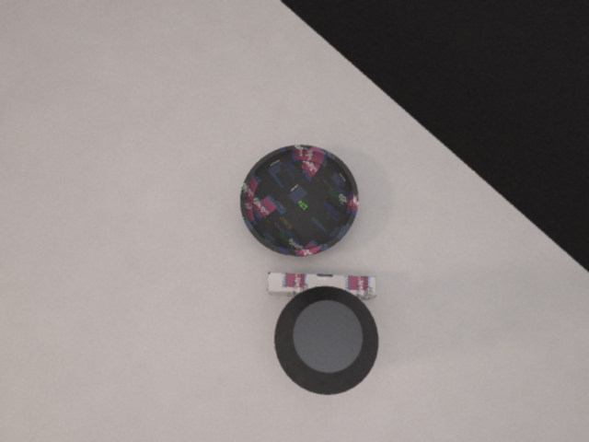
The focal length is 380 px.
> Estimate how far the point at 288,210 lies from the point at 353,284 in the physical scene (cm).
9.9 cm
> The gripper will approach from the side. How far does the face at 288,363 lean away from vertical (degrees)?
25°
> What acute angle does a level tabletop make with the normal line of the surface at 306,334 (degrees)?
90°
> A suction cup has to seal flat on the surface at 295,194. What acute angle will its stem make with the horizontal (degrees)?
90°
